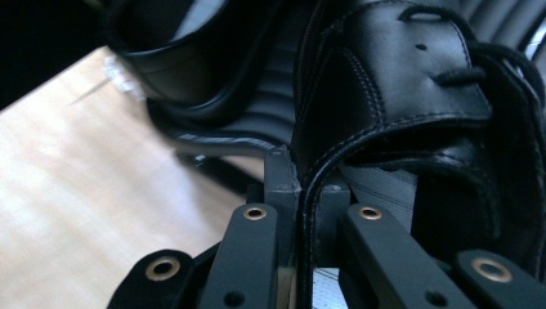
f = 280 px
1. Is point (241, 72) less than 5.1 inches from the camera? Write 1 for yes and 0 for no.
0
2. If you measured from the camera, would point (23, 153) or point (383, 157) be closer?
point (383, 157)
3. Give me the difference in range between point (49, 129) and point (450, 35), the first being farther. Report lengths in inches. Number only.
10.6
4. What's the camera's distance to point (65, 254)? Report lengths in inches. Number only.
11.2
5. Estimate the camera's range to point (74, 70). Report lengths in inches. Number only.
16.9
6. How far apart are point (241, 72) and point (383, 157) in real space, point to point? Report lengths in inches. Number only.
5.5
